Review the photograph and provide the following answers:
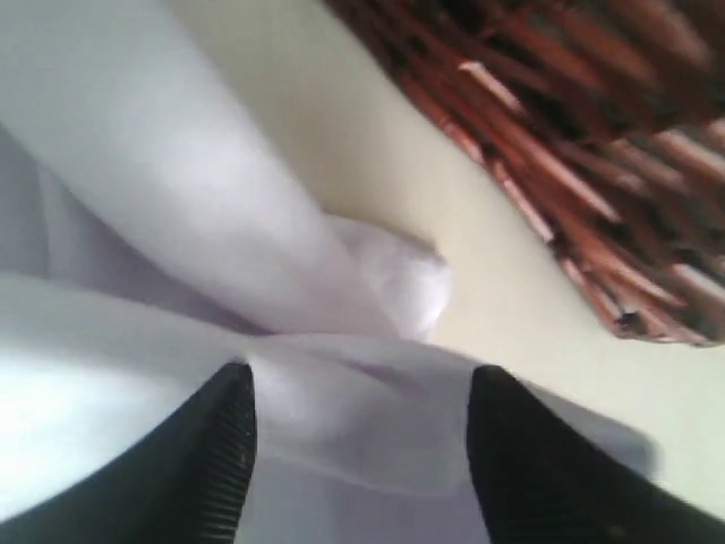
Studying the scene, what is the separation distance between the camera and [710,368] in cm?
28.0

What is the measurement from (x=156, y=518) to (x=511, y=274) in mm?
185

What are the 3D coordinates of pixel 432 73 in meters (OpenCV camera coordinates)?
(0.026, -0.065, 0.206)

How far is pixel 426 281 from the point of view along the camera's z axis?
20.6 cm

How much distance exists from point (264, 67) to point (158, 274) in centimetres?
7.5

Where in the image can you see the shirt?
(148,170)

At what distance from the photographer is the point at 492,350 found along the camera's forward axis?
22.3 centimetres

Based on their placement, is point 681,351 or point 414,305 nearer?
point 414,305

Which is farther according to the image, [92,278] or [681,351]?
[681,351]

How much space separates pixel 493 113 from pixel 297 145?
73 mm

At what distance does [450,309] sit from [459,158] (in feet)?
0.195

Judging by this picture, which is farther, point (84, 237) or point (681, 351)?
point (681, 351)

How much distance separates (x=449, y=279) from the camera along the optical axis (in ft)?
0.699

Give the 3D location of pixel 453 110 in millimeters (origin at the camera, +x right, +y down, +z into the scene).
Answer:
(35, -53, 213)

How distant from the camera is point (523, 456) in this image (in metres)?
0.087

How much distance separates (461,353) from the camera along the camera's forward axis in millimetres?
216

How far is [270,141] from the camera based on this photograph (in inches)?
7.33

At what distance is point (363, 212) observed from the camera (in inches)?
7.88
